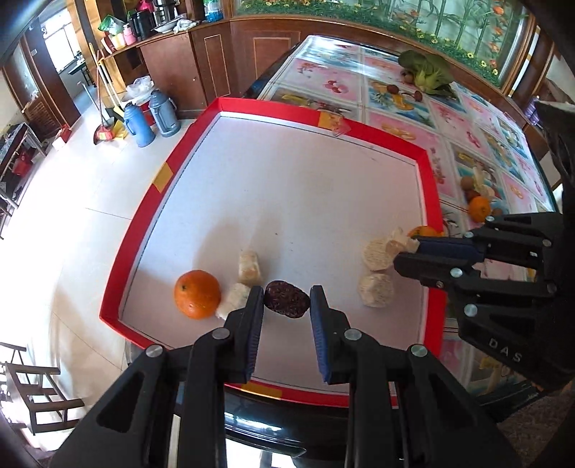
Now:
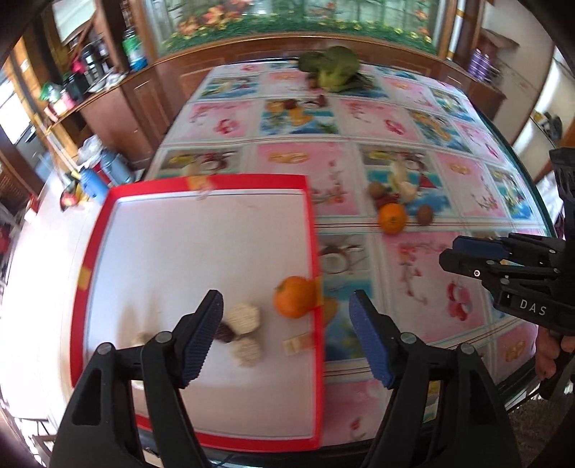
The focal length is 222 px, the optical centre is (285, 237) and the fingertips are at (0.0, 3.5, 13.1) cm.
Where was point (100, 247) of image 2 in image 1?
[191, 152]
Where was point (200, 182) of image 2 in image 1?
[333, 121]
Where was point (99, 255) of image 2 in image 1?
[187, 160]
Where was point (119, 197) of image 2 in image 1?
[222, 110]
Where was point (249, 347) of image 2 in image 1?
[383, 283]
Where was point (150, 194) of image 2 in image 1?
[266, 116]
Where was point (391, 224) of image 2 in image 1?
[481, 212]
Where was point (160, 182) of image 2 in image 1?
[283, 108]
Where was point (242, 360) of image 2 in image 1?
[375, 294]
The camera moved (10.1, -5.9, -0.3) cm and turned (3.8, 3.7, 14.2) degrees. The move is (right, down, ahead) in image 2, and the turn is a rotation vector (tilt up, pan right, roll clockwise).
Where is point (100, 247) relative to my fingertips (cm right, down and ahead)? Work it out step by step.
Match in image 1: (191, 152)
Lens distortion: too large to triangulate
Estimated depth ~ 20.3 cm
Right of the camera ~ -22.9 cm
Down from the camera ~ 1.2 cm
Offset = (right, down, depth) - fingertips = (-22.9, 1.2, 20.3) - (0.0, 3.5, 13.1) = (-22.9, -2.3, 7.2) cm
Between the fingers? no
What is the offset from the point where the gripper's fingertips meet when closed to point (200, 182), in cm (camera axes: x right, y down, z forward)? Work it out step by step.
Match in image 1: (333, 121)
Lens distortion: too large to triangulate
Estimated depth ~ 22.2 cm
Right of the camera ~ -9.2 cm
Down from the camera ~ -5.9 cm
Offset = (right, down, depth) - fingertips = (-9.2, -5.9, 22.2) - (0.0, 3.5, 13.1) = (-9.2, -9.4, 9.1) cm
Between the fingers? no
